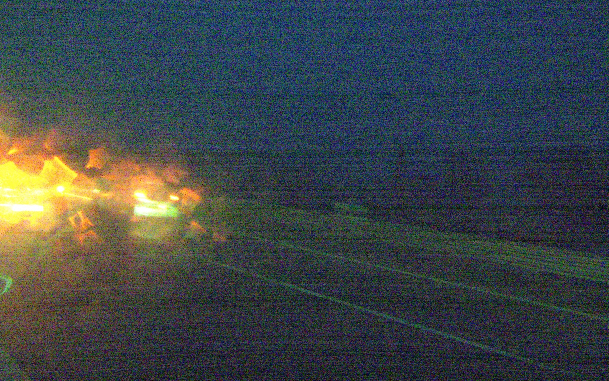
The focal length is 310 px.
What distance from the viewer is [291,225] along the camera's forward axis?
14.5 meters

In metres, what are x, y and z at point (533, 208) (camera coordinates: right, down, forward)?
(9.23, 0.37, 12.71)

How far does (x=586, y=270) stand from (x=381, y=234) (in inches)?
234

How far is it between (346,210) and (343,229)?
73 centimetres

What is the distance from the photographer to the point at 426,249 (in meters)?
11.1

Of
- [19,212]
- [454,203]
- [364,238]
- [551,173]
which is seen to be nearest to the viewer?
[19,212]

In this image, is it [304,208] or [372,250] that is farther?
[304,208]

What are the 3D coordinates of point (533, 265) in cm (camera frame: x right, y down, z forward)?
(689, 194, 949)

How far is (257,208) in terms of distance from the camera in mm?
15135

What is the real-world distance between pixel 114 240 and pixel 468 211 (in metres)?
13.6

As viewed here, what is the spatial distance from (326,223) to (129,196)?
7392 millimetres

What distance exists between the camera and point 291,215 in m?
14.1

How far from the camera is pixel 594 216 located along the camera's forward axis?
50.8 meters

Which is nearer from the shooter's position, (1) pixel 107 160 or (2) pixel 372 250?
(2) pixel 372 250

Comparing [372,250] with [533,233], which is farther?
[533,233]

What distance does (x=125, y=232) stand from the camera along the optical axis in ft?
27.6

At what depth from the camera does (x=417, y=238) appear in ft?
36.9

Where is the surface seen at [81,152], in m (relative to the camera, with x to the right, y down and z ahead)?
(-24.42, -4.89, 34.09)

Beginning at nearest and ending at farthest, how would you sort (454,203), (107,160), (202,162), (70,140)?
(454,203), (202,162), (107,160), (70,140)

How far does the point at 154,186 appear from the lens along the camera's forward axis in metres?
10.3

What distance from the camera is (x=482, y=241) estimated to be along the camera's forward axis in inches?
401

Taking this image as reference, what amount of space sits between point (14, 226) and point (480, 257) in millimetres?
11997

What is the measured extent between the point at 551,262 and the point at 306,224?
28.2ft
